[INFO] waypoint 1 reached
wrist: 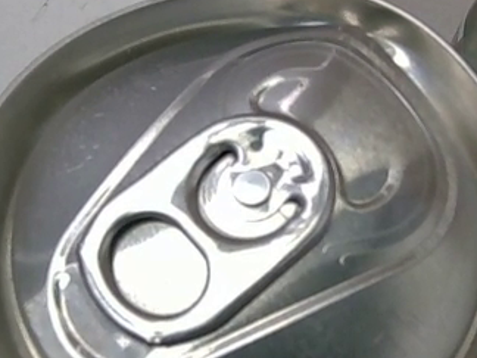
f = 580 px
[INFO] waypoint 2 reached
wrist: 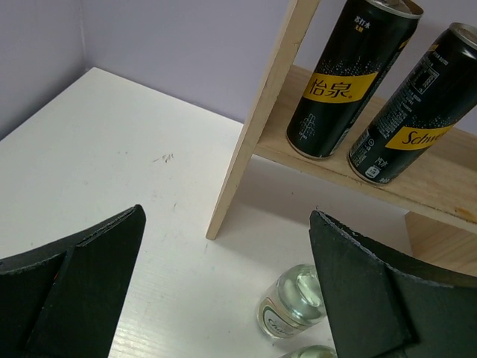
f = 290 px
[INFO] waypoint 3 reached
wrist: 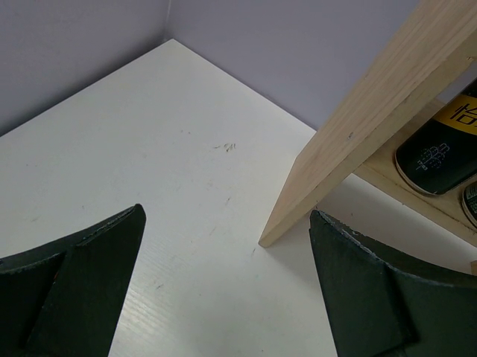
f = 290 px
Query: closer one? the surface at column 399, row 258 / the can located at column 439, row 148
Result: the surface at column 399, row 258
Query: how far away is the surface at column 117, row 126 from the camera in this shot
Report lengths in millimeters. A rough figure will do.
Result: 449 millimeters.
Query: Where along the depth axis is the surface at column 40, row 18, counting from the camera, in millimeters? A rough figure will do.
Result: It's 343 millimeters away.
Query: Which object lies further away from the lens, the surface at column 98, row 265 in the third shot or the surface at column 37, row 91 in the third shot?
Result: That would be the surface at column 37, row 91 in the third shot.
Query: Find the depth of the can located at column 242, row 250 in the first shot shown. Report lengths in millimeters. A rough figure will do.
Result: Approximately 79 millimeters.
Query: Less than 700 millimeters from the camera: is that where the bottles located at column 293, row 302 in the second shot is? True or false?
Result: true
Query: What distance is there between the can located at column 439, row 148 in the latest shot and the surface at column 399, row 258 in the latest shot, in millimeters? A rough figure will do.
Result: approx 181 millimeters
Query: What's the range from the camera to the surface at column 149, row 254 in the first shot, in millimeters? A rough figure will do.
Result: I'd say 81 millimeters.
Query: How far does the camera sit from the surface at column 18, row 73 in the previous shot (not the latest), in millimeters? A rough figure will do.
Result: 464 millimeters.
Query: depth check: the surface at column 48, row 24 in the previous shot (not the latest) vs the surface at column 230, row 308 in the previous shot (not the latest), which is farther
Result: The surface at column 48, row 24 in the previous shot (not the latest) is farther.
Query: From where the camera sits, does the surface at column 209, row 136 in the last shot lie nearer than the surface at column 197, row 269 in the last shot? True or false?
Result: false
